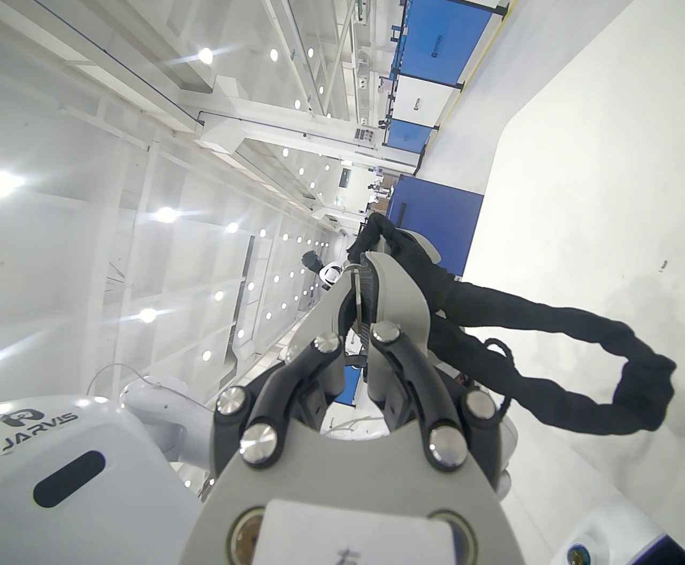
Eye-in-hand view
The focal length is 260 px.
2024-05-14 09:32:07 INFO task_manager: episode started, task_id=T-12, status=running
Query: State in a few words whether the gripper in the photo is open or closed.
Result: Closed, or nearly so
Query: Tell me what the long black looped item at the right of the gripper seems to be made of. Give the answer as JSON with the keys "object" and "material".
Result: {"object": "long black looped item", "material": "fabric"}
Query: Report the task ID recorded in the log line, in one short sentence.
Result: The task ID is T-12.
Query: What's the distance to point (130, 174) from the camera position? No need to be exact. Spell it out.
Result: Nine feet
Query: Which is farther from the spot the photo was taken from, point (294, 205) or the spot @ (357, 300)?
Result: Point (294, 205)
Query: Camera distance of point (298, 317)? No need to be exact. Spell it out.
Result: Twenty-one feet
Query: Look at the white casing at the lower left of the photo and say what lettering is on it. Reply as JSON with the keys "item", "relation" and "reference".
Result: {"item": "JARVIS lettering", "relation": "on", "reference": "white casing"}
